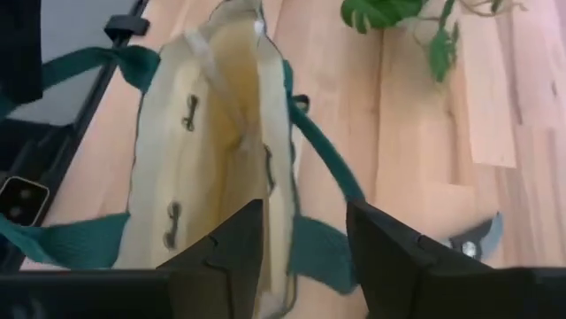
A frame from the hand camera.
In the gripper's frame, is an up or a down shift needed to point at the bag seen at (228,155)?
Down.
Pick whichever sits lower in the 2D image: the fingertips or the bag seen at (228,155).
The fingertips.
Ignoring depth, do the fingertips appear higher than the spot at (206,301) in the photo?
Yes.
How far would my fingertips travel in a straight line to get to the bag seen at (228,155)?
~0.201 metres.
